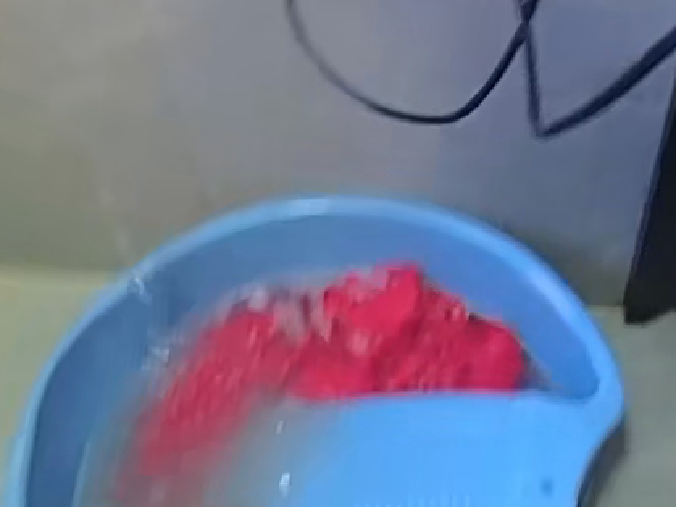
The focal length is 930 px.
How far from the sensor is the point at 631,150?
784mm

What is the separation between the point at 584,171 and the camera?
0.812 metres

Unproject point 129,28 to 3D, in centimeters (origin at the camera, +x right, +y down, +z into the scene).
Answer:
(-15.9, -17.3, 72.1)

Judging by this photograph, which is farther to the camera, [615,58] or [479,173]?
[479,173]

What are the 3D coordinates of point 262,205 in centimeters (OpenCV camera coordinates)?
(-6.9, -4.3, 85.2)

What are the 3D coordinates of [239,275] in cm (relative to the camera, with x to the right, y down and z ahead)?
(-9.0, 2.0, 85.6)

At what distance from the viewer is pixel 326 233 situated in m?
0.866

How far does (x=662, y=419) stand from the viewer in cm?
86.1

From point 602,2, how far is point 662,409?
40.5cm

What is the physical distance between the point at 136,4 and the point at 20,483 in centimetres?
37.7

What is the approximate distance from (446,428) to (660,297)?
308mm

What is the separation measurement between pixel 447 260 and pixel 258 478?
25.7cm

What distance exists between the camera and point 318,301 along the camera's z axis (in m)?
0.883

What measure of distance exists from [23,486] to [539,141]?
0.504 meters

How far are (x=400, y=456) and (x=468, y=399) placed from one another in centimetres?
7.2

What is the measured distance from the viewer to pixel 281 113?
78.9 centimetres

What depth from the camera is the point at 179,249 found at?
0.832 meters

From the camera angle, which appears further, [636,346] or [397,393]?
[636,346]

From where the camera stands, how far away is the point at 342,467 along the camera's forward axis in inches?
30.43

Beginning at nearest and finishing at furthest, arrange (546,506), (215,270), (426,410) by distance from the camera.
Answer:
(546,506) → (426,410) → (215,270)

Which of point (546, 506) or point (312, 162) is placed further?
point (312, 162)

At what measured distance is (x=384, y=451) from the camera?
0.767 meters

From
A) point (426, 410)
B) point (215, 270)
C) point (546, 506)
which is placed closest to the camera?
point (546, 506)
